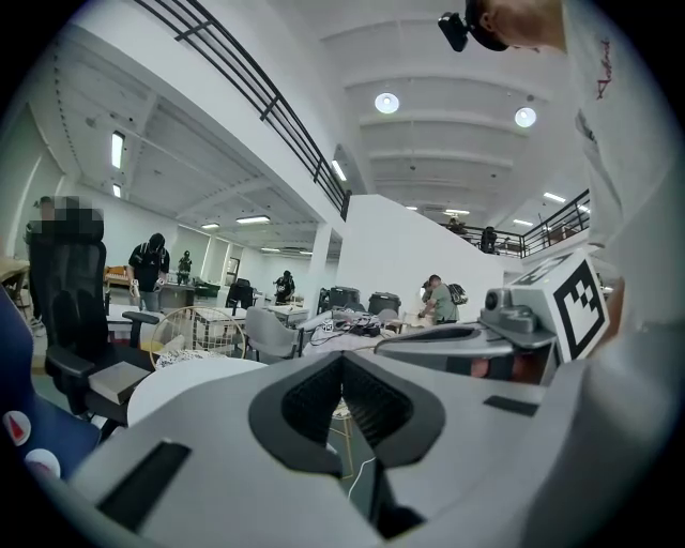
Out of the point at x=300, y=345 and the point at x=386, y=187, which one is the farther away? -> The point at x=386, y=187.
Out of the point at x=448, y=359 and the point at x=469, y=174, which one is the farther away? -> The point at x=469, y=174.
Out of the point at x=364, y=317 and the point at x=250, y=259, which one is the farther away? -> The point at x=250, y=259.
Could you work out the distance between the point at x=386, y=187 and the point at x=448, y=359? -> 26.4 ft.
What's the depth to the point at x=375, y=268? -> 12.2 ft.
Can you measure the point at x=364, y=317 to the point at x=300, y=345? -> 2.0 ft.
